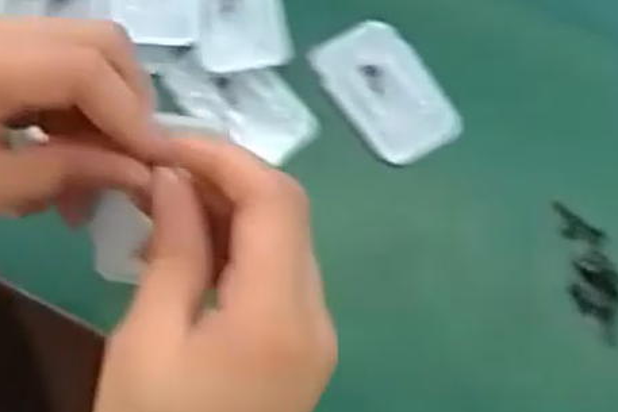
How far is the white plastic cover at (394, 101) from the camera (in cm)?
49.2
